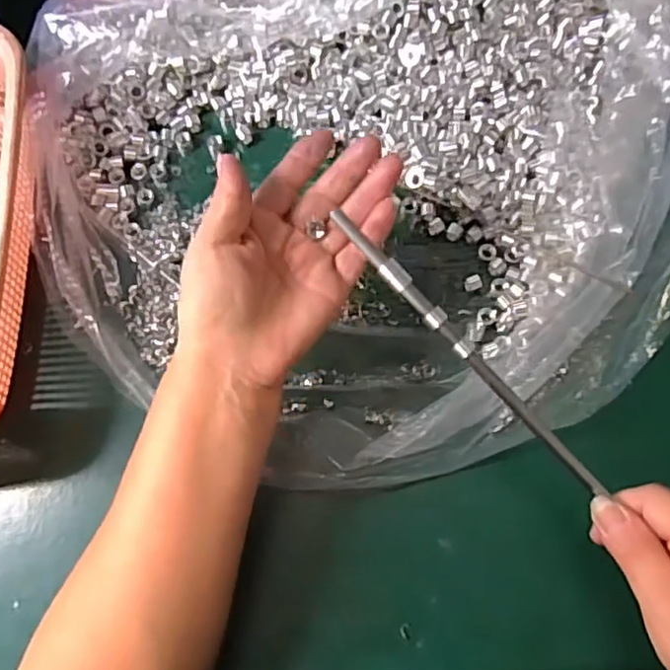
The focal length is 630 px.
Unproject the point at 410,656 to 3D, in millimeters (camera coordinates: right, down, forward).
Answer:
(46, 192, 377)

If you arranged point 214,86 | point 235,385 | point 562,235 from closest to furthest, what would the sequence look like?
point 235,385
point 562,235
point 214,86

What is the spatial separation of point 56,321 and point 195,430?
6.45 inches

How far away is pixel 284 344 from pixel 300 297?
0.104 feet

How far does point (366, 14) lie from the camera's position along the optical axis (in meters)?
0.461

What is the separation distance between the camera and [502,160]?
45.0 centimetres

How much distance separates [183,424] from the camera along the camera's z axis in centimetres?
32.9

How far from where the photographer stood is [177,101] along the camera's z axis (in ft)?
1.554

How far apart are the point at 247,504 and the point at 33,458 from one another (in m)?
0.173

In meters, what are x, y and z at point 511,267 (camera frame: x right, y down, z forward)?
(0.122, -0.046, 0.433)

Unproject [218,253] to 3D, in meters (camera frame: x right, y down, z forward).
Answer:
(-0.061, -0.043, 0.333)

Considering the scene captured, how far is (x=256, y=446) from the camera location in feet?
1.121

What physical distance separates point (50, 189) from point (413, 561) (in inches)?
13.57

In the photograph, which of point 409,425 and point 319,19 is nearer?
point 409,425

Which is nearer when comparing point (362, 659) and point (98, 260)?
point (362, 659)

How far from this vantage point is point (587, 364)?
1.368ft

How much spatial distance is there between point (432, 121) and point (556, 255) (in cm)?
13.0

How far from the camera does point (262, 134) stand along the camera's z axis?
476mm

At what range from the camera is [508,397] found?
34.1cm

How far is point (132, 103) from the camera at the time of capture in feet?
1.526

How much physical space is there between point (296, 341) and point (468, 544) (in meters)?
0.174

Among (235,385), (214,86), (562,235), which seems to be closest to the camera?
(235,385)
